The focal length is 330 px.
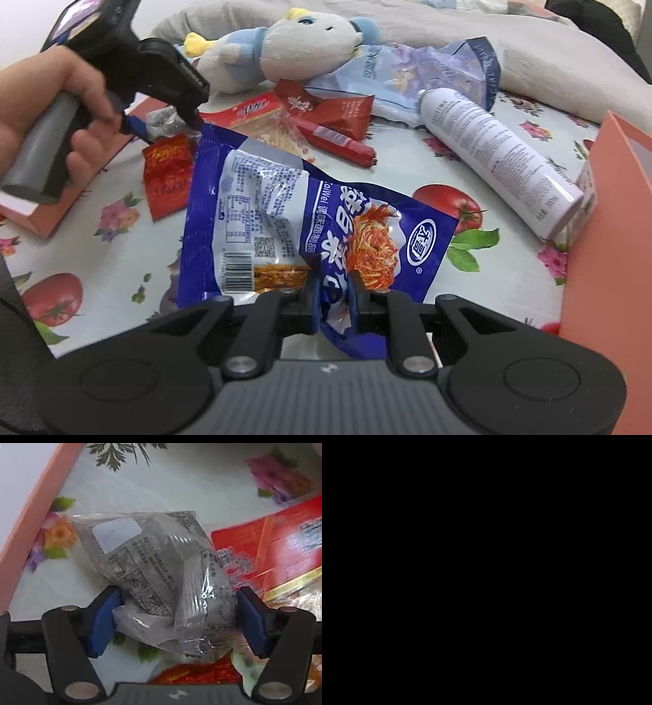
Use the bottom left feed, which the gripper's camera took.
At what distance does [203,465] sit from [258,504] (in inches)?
1.90

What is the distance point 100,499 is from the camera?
7.90 inches

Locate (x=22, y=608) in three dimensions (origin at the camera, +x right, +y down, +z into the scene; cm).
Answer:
(-7.6, 2.1, 16.8)

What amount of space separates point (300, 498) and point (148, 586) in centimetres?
14.7

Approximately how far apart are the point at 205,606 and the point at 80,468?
0.133 m

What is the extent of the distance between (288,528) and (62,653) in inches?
6.16

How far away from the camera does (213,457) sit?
0.226 metres

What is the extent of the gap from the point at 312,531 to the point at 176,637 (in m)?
0.115

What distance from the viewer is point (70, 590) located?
176 millimetres

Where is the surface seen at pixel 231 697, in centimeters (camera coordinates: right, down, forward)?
(1.4, 2.6, 6.3)

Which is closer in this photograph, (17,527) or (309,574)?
(17,527)

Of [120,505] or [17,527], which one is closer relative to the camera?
[17,527]

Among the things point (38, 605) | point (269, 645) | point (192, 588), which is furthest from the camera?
point (38, 605)

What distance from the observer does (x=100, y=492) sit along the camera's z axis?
0.203 m

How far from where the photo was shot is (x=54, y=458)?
16.4 cm

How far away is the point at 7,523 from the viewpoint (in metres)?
0.181

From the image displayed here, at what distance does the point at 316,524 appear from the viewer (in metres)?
0.190

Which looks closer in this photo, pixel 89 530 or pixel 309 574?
pixel 89 530

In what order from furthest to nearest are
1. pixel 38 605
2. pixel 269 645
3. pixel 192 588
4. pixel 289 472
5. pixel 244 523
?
1. pixel 289 472
2. pixel 244 523
3. pixel 38 605
4. pixel 192 588
5. pixel 269 645

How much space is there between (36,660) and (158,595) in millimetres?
73

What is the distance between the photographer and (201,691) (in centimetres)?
6.5

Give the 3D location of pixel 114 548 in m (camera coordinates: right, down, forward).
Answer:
(-0.021, -0.011, 0.144)

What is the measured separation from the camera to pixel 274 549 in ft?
0.599
